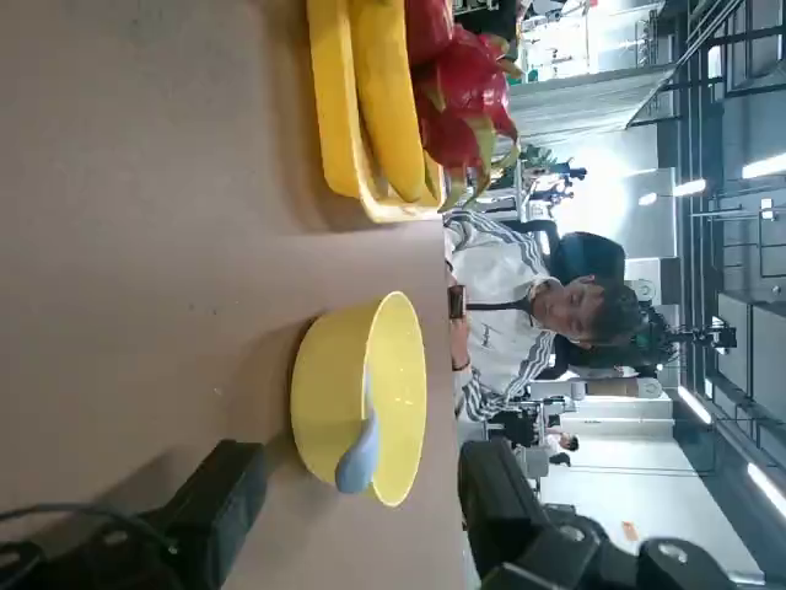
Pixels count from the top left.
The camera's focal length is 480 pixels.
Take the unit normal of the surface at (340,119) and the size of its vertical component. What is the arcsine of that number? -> 30 degrees.
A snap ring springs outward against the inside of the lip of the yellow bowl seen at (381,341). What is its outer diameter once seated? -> 0.111 m.
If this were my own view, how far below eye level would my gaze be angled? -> 18 degrees.
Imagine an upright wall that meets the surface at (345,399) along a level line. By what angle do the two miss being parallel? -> 16 degrees.
